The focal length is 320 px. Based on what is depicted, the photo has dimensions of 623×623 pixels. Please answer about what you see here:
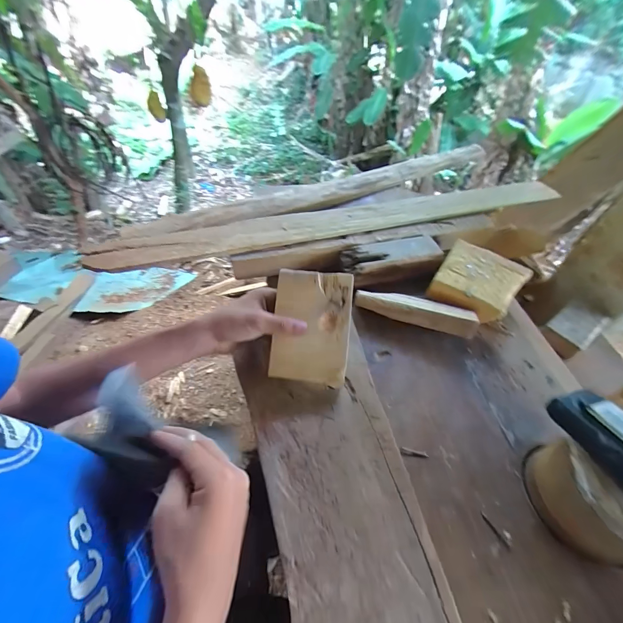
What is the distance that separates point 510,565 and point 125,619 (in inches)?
12.37

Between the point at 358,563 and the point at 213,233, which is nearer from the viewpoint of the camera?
the point at 358,563

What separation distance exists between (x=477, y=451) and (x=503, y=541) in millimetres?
80

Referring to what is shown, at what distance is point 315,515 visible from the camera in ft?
0.923

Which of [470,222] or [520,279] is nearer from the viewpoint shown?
[520,279]

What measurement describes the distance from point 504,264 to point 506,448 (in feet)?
0.893

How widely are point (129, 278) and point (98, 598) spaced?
6.830 ft

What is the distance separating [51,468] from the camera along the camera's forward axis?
209mm

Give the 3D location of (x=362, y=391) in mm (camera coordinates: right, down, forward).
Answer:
(57, 90, 359)

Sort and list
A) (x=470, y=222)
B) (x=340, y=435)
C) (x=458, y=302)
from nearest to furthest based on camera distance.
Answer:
1. (x=340, y=435)
2. (x=458, y=302)
3. (x=470, y=222)

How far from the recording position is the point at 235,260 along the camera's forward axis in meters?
0.474

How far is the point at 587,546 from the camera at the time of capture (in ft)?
0.936

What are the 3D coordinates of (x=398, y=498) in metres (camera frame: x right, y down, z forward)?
(0.080, 0.171, 0.292)

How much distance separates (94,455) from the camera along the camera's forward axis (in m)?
0.249

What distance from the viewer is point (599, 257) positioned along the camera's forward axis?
590mm

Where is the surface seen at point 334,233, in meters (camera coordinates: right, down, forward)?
(0.038, -0.127, 0.516)

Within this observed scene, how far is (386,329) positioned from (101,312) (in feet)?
5.447

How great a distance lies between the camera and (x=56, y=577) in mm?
188

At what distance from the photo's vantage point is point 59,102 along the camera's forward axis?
2010 mm

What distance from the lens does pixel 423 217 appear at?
0.553m

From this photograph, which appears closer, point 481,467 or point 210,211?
point 481,467

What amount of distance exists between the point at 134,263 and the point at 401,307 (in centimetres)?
37.8

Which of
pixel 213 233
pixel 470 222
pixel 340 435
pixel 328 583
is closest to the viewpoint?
pixel 328 583
